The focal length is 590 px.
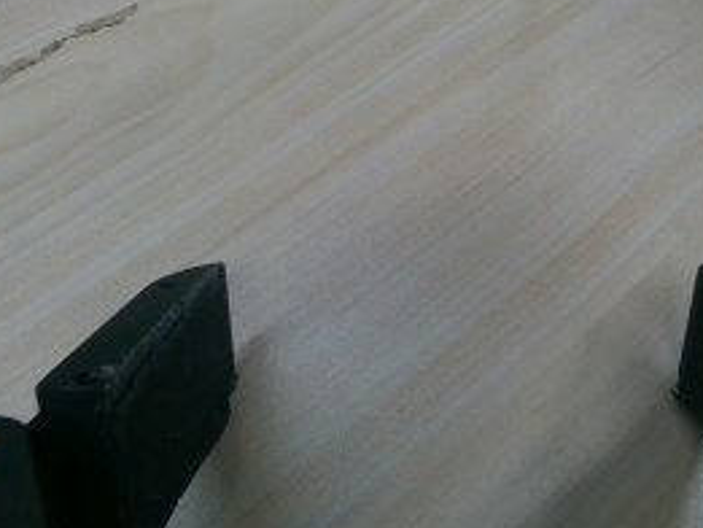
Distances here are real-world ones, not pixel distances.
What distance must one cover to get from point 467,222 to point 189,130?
0.223 ft

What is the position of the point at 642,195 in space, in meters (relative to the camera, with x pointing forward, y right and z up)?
(0.123, 0.064, 0.015)

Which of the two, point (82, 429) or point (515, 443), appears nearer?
point (82, 429)

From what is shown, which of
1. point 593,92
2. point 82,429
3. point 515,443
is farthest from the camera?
point 593,92

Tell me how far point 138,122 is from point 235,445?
80mm

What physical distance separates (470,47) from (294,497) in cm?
11.2

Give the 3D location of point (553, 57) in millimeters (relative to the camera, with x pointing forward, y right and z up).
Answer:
(143, 51, 52)

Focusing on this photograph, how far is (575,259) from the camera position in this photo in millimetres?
117

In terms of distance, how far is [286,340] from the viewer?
0.115 m

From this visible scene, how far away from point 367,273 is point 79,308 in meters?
0.058

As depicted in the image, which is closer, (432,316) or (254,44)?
(432,316)

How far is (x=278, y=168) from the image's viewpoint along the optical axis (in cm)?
13.4

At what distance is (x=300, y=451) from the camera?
106mm

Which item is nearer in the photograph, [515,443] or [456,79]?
[515,443]

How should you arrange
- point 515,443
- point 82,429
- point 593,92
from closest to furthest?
point 82,429 → point 515,443 → point 593,92

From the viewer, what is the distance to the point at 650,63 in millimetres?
140

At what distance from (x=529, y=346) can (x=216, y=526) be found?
0.211 ft

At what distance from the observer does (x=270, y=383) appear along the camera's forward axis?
0.367 ft

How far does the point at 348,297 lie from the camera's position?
4.66 inches

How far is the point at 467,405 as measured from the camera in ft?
0.350

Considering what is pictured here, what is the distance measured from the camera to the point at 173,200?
0.432 feet

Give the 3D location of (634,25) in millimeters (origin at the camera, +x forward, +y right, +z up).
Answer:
(146, 74, 63)

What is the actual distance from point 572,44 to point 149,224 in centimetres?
11.1
